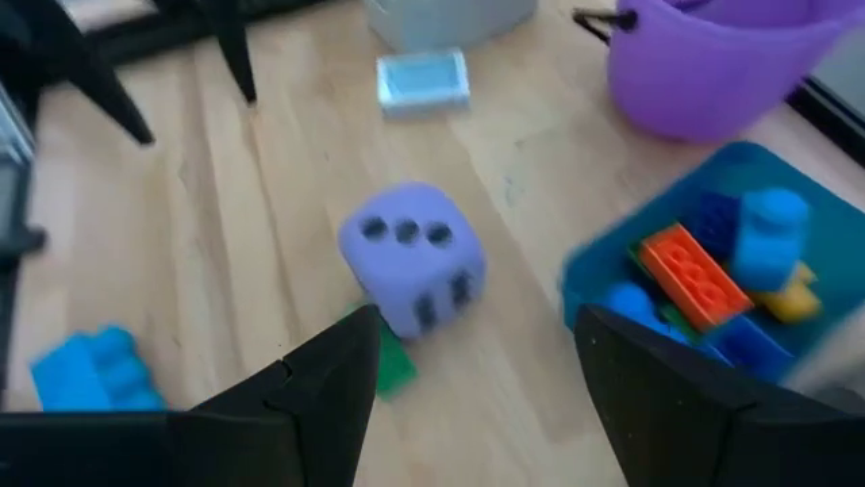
In this shot, the vertical image direction of the die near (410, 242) with respect to the blue brick near (91, 376) is up.
Horizontal side of the fingertips where the die appears: left
from the camera's view, the die is, relative to the blue brick near (91, 376), on the right.
